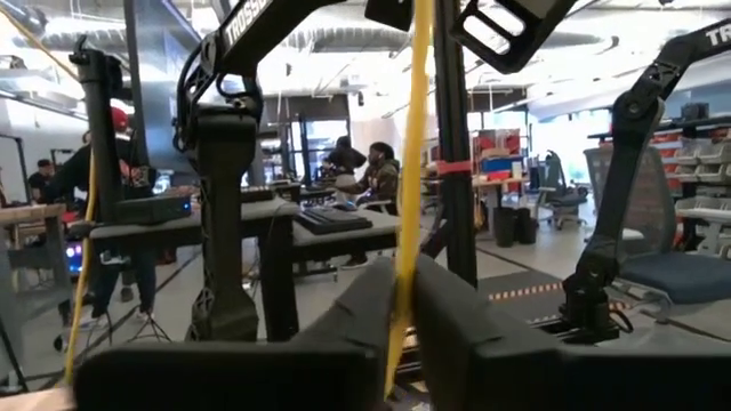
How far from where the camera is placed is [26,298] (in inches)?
94.42

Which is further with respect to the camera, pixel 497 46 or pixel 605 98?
pixel 605 98

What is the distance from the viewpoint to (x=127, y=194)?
0.876 metres

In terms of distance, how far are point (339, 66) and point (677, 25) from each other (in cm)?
401.4

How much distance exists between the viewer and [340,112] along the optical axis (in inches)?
191.53

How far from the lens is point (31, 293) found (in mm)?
2441

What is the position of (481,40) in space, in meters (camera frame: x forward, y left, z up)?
(0.157, -0.048, 0.072)

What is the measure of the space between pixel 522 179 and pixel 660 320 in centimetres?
308.1

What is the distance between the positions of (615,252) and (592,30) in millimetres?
4862

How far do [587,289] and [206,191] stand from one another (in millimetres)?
614

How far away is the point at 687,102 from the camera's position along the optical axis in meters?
2.957

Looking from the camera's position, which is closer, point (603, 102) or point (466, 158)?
point (466, 158)

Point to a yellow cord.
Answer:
(402, 263)

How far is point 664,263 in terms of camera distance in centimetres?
170.2

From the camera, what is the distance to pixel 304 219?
105.7 cm

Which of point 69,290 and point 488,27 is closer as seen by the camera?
point 488,27

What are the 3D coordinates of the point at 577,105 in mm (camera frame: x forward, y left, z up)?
(4543, -2583, 1279)

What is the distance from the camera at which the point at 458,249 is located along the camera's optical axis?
552 millimetres
